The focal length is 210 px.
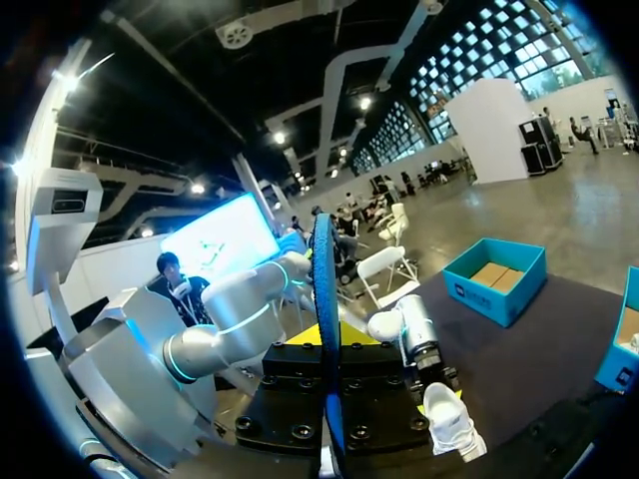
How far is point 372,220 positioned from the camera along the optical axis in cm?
655.0

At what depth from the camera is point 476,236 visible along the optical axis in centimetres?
284.3

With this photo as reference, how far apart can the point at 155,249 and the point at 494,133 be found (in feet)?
24.778

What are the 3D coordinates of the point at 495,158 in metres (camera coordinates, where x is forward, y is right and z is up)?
(4.015, 4.326, 2.332)

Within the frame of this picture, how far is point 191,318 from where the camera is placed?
1283 millimetres

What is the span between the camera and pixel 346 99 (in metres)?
5.311

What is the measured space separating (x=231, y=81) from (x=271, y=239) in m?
4.165

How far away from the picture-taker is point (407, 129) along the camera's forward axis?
6.351m

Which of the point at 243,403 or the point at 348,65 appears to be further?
the point at 348,65

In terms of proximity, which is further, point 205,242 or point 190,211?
point 190,211

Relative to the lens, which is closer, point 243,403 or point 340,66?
point 243,403

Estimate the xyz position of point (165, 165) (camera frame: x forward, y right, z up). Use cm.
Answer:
(398.5, -452.2, 215.7)

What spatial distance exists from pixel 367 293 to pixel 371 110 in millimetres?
6508

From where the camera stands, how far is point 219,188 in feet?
19.302

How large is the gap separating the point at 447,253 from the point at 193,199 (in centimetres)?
682.0

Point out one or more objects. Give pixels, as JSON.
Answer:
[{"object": "sneaker", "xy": [451, 420]}, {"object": "insole", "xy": [324, 300]}]

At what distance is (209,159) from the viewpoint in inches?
197.91

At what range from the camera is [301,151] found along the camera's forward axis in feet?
22.281
